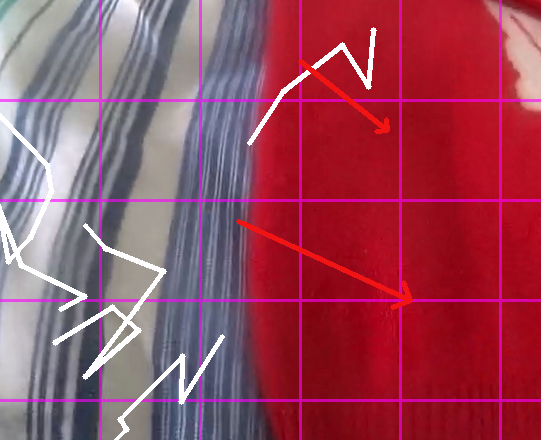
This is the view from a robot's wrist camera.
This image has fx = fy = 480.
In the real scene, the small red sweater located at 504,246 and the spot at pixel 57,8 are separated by 7.9 inches, point to point.
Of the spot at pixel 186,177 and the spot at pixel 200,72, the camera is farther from the spot at pixel 200,72.
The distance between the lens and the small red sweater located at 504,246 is 6.2 inches.
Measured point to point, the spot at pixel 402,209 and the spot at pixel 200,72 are 3.4 inches apart.
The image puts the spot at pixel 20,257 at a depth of 4.8 inches.
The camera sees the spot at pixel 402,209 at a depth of 6.1 inches.
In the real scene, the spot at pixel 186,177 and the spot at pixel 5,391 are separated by 3.2 inches, point to point.
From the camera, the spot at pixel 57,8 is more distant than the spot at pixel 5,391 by 2.9 inches.
